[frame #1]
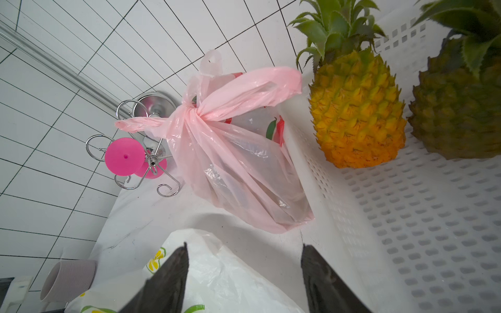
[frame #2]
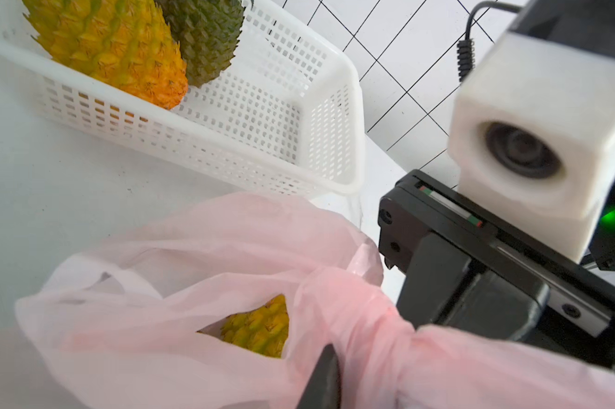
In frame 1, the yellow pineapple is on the right.
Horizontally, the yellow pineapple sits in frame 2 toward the left.
